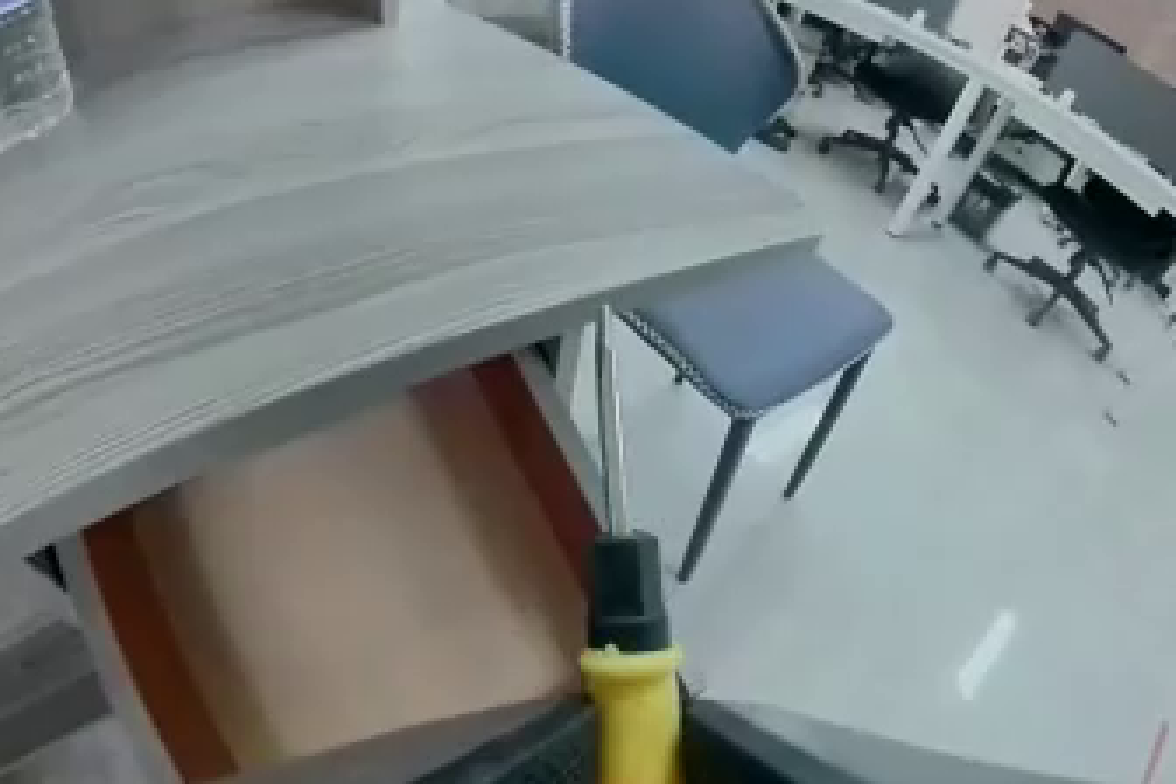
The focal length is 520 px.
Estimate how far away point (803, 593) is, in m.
0.911
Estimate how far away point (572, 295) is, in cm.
13.7
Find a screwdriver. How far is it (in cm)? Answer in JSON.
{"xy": [631, 659], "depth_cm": 11.0}
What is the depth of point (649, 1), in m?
0.515
